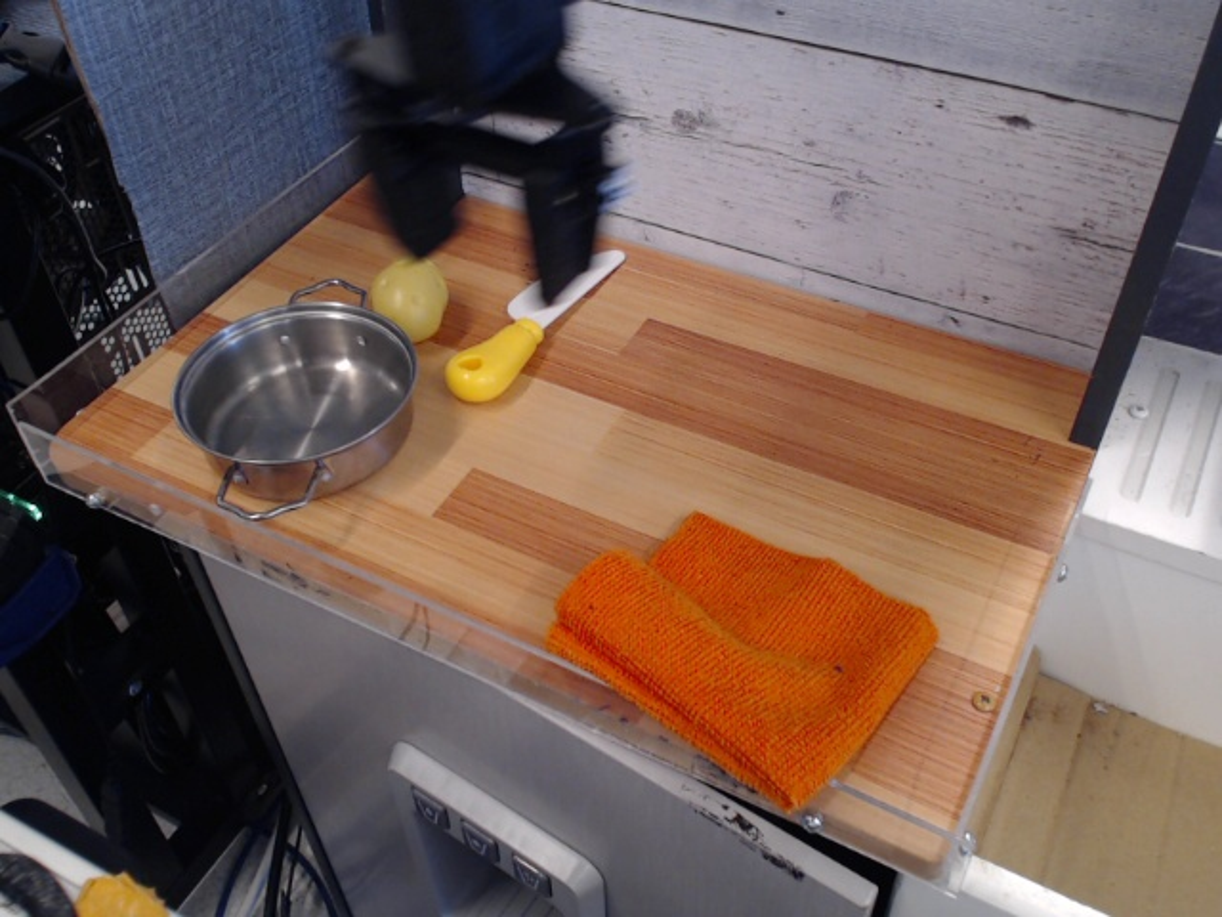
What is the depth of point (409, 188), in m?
0.38
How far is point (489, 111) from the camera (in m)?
0.33
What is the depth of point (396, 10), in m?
0.32
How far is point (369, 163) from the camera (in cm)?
37.0
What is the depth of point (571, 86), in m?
0.33
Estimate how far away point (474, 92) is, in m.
0.33
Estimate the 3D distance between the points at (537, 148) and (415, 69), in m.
0.04
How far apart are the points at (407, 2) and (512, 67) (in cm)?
3.5
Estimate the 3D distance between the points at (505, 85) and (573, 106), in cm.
2.4
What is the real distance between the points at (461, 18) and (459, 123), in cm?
5.0
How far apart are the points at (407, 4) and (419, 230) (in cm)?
8.6
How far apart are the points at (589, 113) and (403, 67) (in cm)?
6.6
